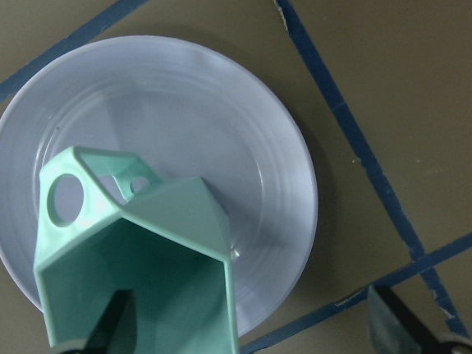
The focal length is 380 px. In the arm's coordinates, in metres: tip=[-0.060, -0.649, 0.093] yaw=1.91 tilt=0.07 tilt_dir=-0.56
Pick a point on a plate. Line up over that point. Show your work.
Plate: pixel (167, 100)
Spot straight below the gripper: (246, 226)
Error right in the image ≈ -0.048 m
Error up in the image ≈ 0.083 m
Image right, in the arm's axes = (cos(yaw), sin(yaw)) = (cos(1.91), sin(1.91)) = (-0.333, 0.943)
Image up, in the arm's axes = (-sin(yaw), cos(yaw)) = (-0.943, -0.333)
Move = error right × image right + error up × image up = -0.048 × (-0.333, 0.943) + 0.083 × (-0.943, -0.333) = (-0.062, -0.073) m
New position = tip + move = (-0.060, -0.649) + (-0.062, -0.073) = (-0.122, -0.722) m
Distance to move = √((-0.062)² + (-0.073)²) = 0.096 m
Lined up before the move (within 0.02 m)? 0.096 ≥ 0.02, so no
